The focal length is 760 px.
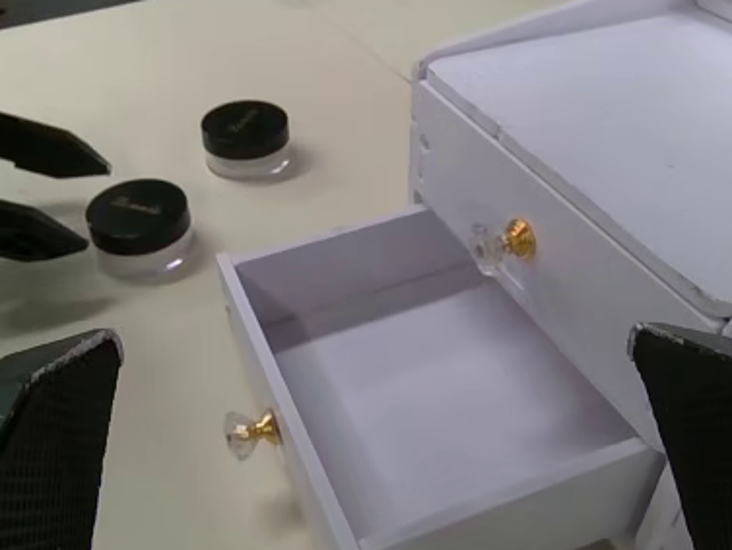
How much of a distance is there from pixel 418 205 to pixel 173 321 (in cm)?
12.8

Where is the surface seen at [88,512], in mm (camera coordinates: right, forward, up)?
(-31, 84, -27)

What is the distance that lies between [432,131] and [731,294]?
0.132 m

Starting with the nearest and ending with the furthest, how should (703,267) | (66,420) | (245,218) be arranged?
(66,420), (703,267), (245,218)

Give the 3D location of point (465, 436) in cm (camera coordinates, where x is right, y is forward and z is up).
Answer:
(3.7, 29.7, -6.1)

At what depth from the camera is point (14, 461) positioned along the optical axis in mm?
65

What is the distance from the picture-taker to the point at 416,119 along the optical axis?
30.1 centimetres

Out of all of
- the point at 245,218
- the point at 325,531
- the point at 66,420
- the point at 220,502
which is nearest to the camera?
the point at 66,420

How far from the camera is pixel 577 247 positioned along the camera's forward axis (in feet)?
0.760

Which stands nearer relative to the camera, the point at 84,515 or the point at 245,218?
the point at 84,515

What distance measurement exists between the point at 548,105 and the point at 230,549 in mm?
189

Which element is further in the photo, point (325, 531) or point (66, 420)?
point (325, 531)

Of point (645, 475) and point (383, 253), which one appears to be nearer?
point (645, 475)

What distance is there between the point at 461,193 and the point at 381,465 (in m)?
0.106

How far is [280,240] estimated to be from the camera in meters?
0.412

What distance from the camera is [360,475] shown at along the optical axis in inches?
11.35

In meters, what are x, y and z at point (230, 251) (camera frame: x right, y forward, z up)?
(-0.072, 0.404, 0.013)

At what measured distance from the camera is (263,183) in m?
0.454

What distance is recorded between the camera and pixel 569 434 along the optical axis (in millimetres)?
290

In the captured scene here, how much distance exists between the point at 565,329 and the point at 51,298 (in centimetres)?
25.4

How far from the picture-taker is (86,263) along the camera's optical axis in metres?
0.394

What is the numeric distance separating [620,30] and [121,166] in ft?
0.968

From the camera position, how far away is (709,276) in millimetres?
196
